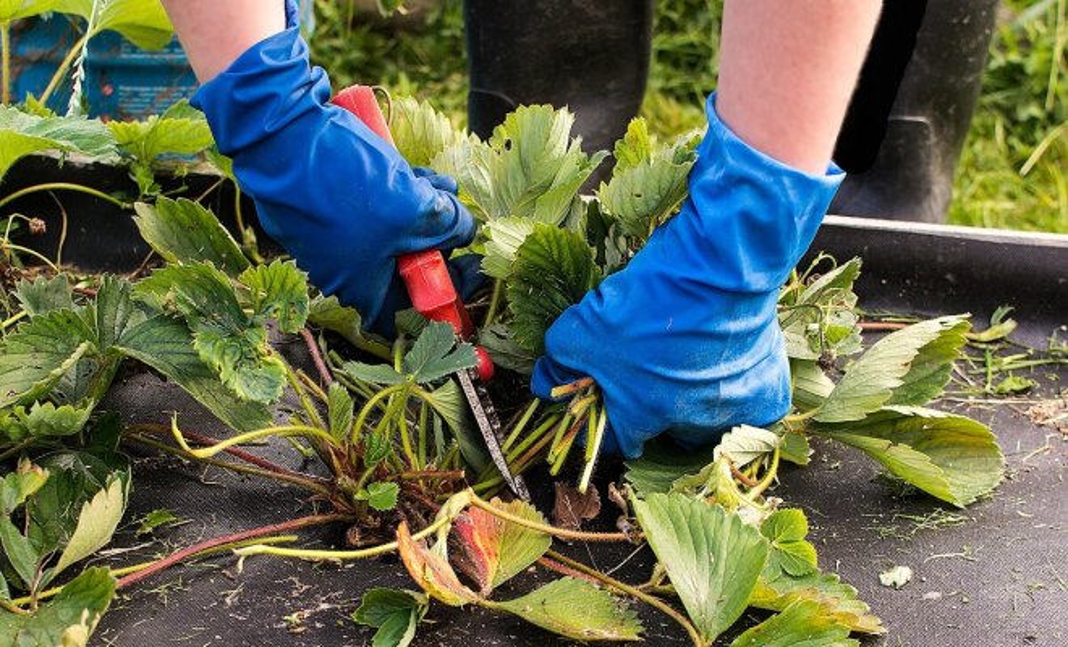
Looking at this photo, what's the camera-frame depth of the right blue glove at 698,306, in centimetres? 80.9 centimetres
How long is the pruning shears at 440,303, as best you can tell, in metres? 0.198 metres
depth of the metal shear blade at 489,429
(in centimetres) 82.8 centimetres
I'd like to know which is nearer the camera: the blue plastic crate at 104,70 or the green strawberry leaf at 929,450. the green strawberry leaf
